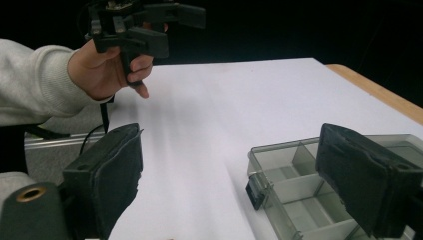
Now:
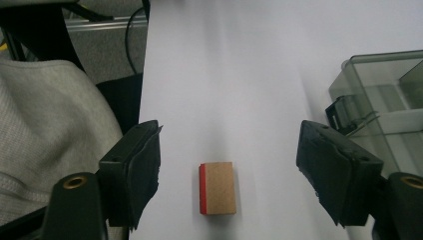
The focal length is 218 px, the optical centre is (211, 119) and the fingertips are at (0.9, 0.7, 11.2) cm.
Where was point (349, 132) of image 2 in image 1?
[262, 202]
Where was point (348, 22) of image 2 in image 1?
[255, 127]
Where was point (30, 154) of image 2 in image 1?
out of view
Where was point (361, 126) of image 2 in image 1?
[267, 195]
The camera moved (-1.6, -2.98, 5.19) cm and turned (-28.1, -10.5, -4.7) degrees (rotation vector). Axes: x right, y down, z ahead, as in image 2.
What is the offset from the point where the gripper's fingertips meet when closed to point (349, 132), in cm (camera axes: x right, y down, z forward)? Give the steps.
In image 1: (262, 202)
Lens distortion: small
Without the rotation = (262, 202) rotated by (28.1, 10.5, 4.7) degrees = (300, 98)
Disparity in x = 300 - 349 = -49 px
Pixels from centre = 300 - 211 = 89 px
Depth = (focal length * move right - pixels from centre * move ahead) / disparity = (218 * (-1.6) - 89 * 5.19) / (-49) = (-348.8 - 461.91) / (-49) = -810.71 / (-49) = 16.5 cm
Right of the camera ≈ 10.6 cm
Down from the camera ≈ 1.0 cm
From the fingertips = (right, down, depth) - fingertips = (10.6, 1.0, 16.5) - (0.9, 0.7, 11.2) = (9.7, 0.3, 5.3) cm
Would the fingertips close on that exact spot? no
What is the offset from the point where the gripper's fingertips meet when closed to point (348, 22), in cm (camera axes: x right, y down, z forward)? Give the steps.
In image 1: (255, 127)
Lens distortion: small
Without the rotation = (255, 127) rotated by (28.1, 10.5, 4.7) degrees = (311, 16)
Disparity in x = 311 - 348 = -37 px
Pixels from centre = 311 - 211 = 100 px
Depth = (focal length * move right - pixels from centre * move ahead) / disparity = (218 * (-1.6) - 100 * 5.19) / (-37) = (-348.8 - 519) / (-37) = -867.8 / (-37) = 23.5 cm
Right of the camera ≈ 15.0 cm
Down from the camera ≈ -10.6 cm
From the fingertips = (right, down, depth) - fingertips = (15.0, -10.6, 23.5) - (0.9, 0.7, 11.2) = (14.1, -11.3, 12.3) cm
Would the fingertips close on that exact spot? no
